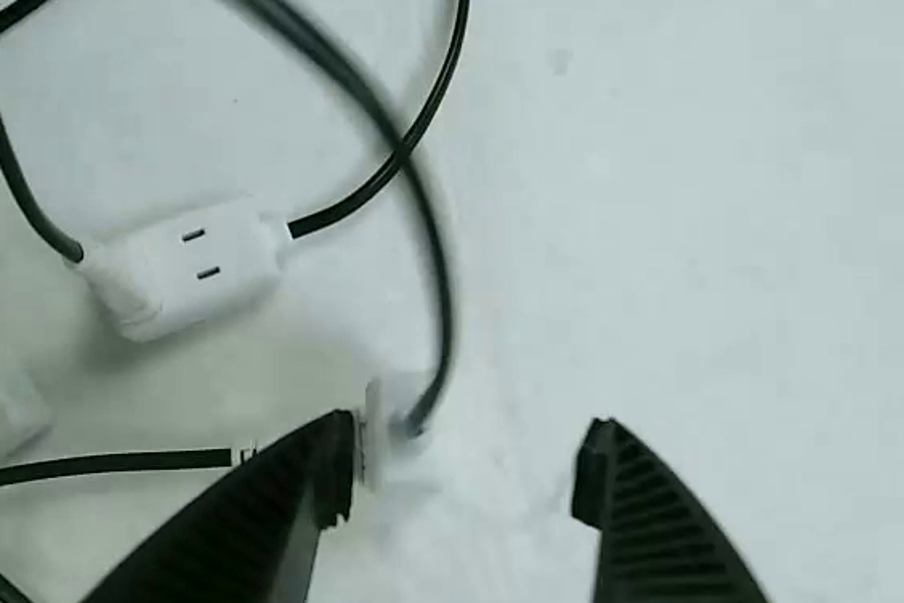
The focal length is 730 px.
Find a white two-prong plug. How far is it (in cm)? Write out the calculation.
Pixel: (204, 263)
Opposite edges: (99, 299), (289, 235)
Size in pixels = sqrt((289 - 99)**2 + (299 - 235)**2) = 200 px
Physical size ~ 5.8 cm
Depth = focal length * physical size / size in pixels = 730 * 5.8 / 200 = 21.2 cm
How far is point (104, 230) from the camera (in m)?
0.218
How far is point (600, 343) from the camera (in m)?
0.215
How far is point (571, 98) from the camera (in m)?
0.218
